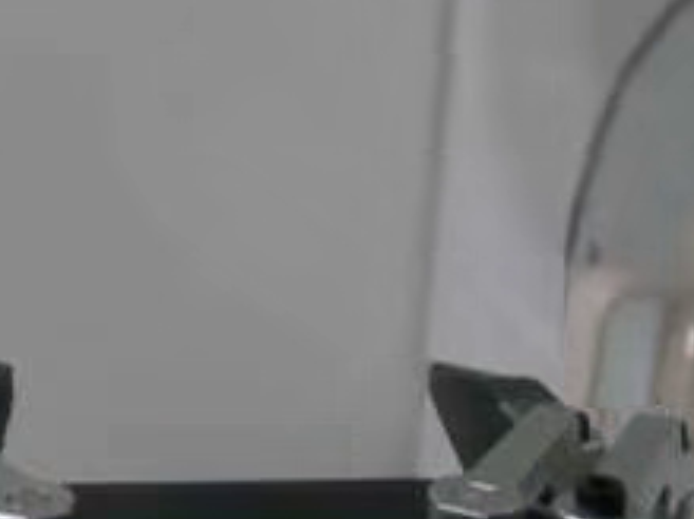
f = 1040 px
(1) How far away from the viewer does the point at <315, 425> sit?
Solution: 28.2 in
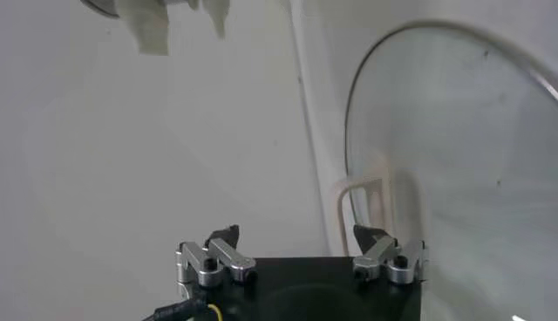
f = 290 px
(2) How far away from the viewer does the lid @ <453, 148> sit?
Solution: 7.0 in
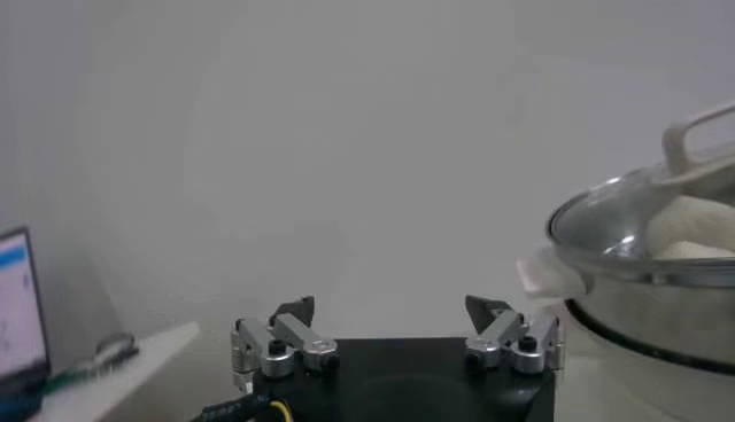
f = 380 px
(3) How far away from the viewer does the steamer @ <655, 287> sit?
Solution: 9.2 in
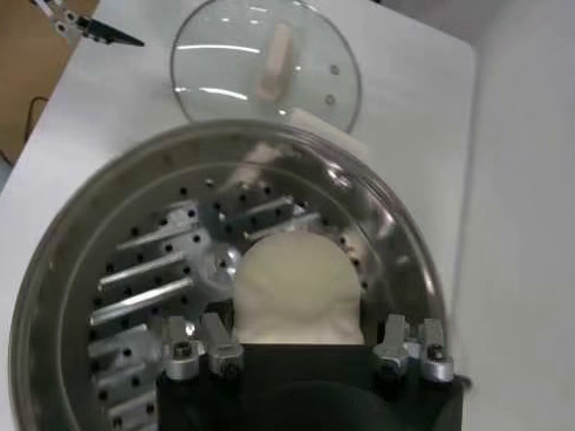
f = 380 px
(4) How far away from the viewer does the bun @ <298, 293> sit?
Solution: 9.0 in
